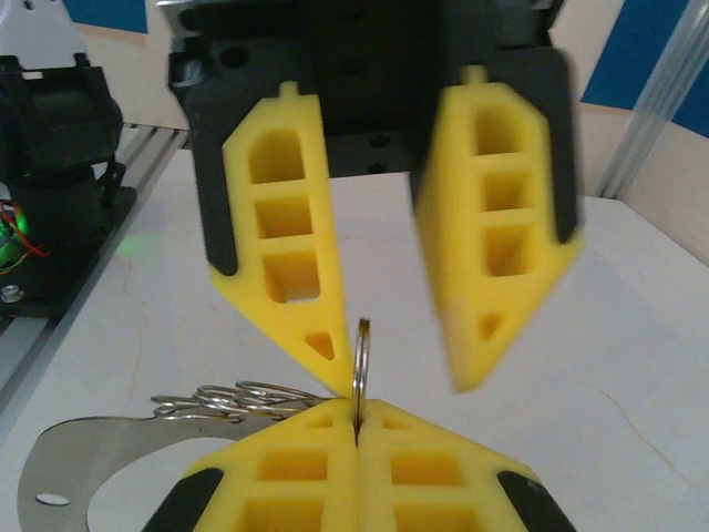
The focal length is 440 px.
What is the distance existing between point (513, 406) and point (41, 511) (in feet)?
0.944

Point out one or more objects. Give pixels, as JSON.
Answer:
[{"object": "keyring", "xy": [360, 349]}, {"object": "flat metal plate", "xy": [78, 466]}]

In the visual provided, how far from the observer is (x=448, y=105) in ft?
0.293

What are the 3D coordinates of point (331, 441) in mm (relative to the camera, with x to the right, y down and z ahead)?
(-3, 29, 72)

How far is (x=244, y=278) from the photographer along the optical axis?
86mm

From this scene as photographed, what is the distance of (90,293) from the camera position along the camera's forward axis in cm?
33.8

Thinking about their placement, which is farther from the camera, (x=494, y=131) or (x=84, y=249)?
(x=84, y=249)

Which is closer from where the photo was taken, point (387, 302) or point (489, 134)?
point (489, 134)

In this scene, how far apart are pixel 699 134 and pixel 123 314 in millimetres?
779

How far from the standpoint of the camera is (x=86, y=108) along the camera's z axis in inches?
12.36

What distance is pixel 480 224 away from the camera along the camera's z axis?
8.7cm

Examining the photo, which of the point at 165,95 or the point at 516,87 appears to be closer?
the point at 516,87

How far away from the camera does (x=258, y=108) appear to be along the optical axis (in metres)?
0.086

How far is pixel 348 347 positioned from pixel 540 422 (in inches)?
10.85

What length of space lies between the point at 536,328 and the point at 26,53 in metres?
0.446

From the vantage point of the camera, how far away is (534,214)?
88mm

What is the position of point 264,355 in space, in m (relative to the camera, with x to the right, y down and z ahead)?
(-0.064, 0.065, 0.317)

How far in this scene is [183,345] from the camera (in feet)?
1.024
